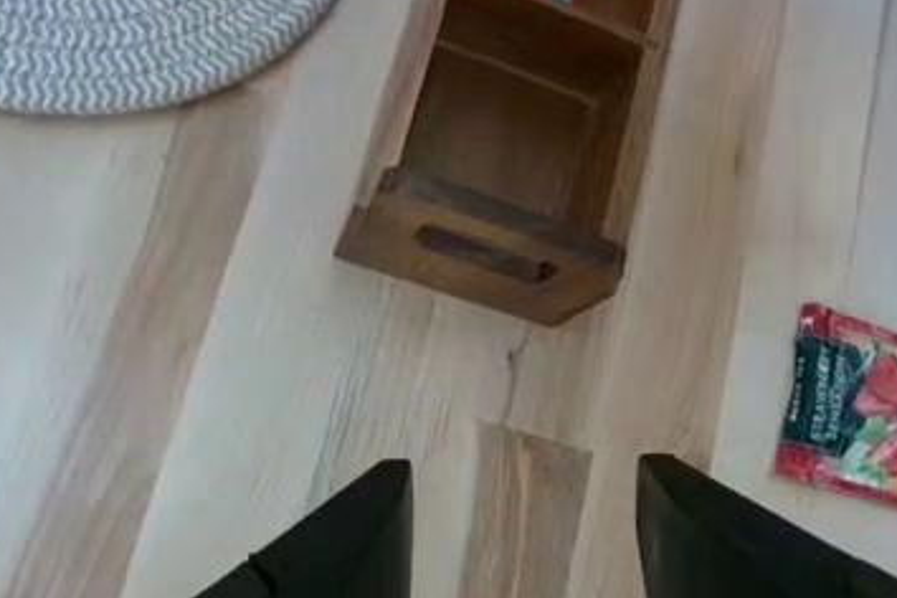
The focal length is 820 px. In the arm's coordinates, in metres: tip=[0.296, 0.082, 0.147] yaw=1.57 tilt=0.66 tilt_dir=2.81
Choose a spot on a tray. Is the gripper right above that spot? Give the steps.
Tray: at (515, 145)
Going straight down, the gripper lands at: (373, 549)
Offset right in the image ≈ 0.044 m
Offset up in the image ≈ 0.134 m
Image right, in the arm's axes = (cos(yaw), sin(yaw)) = (cos(1.57), sin(1.57)) = (0.001, 1.000)
Image up, in the arm's axes = (-sin(yaw), cos(yaw)) = (-1.000, 0.001)
Move = offset right * image right + offset up * image up = 0.044 * (0.001, 1.000) + 0.134 * (-1.000, 0.001) = (-0.134, 0.044) m
Target = tip + move = (0.296, 0.082) + (-0.134, 0.044) = (0.162, 0.126) m
Length of the move = sqrt((-0.134)^2 + 0.044^2) = 0.141 m
Lined up (within 0.02 m)? 0.141 >= 0.02, so no
